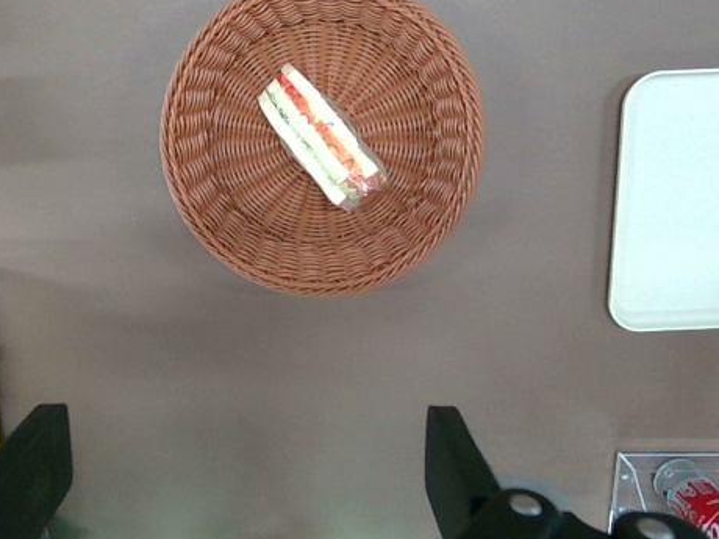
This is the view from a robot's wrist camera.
Operator: How far does the camera sit from the basket at (216, 196) (cm)?
Robot: roughly 60.0 centimetres
Operator: Could you tell me whether the basket at (216, 196) would fit into a gap 50 centimetres wide? Write 1 for yes and 0 for no.
Robot: 1
Operator: Can you tell me which is farther away, the bottles at (716, 519) or the sandwich at (324, 136)?
Robot: the bottles
